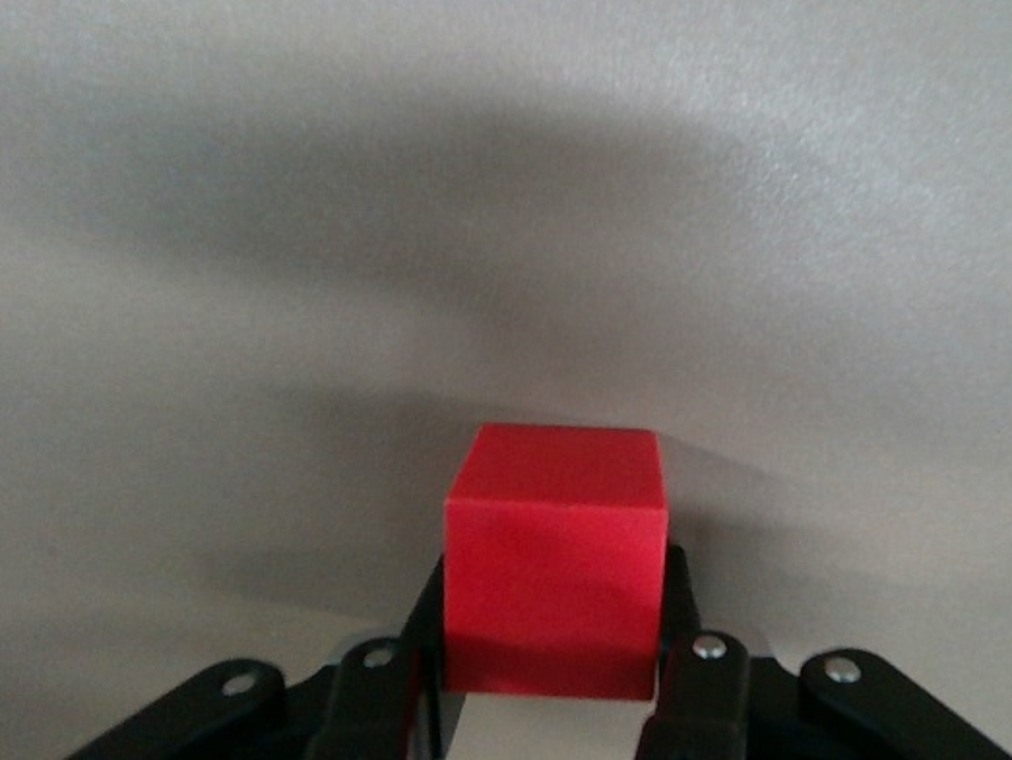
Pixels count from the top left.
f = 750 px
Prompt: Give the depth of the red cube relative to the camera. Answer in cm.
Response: 11.7 cm

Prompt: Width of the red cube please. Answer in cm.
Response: 3.4 cm

